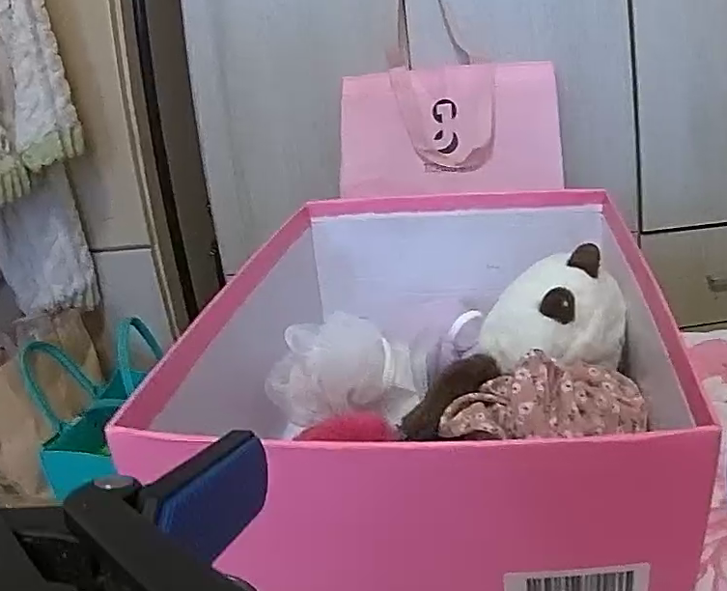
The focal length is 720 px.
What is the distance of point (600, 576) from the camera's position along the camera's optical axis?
217 mm

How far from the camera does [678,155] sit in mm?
1073

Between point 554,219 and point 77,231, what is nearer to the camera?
point 554,219

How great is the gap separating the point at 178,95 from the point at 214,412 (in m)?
0.98

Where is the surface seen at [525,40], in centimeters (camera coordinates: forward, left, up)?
(102.8, -23.9, 39.0)

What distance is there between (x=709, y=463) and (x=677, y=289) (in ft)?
3.48

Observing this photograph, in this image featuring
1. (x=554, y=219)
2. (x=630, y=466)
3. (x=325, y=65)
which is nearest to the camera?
(x=630, y=466)

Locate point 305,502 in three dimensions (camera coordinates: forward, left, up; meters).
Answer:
(0.224, 0.020, -0.066)

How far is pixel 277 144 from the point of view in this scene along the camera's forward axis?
112.0cm

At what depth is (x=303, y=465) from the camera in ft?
0.71

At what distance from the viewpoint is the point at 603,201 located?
0.44 m

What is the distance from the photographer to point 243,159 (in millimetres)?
1134

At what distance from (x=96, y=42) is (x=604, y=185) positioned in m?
0.93

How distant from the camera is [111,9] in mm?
1164

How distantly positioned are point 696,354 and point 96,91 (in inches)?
44.68

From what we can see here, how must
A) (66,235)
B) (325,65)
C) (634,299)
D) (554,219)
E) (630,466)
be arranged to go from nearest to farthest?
1. (630,466)
2. (634,299)
3. (554,219)
4. (325,65)
5. (66,235)

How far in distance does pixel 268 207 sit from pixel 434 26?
0.39 m

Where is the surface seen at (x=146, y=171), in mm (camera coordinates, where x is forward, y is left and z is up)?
(1286, 409, 224)

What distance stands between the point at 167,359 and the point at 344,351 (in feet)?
0.32

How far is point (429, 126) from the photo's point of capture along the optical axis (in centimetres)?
99.5

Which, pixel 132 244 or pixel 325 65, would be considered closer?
pixel 325 65

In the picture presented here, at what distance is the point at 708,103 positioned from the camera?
1.03 metres

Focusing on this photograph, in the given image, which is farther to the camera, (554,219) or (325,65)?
(325,65)
